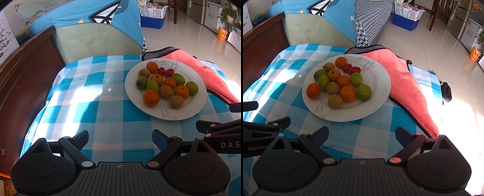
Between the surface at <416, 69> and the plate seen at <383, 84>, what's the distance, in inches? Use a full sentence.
The surface at <416, 69> and the plate seen at <383, 84> sit about 5.9 inches from each other.

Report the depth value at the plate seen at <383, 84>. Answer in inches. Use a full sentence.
From where the picture was taken, the plate seen at <383, 84> is about 9.6 inches away.

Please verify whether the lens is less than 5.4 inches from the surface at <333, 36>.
no

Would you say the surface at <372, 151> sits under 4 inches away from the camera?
no

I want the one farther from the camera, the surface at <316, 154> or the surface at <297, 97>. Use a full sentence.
Between the surface at <316, 154> and the surface at <297, 97>, the object deeper in the scene is the surface at <297, 97>.

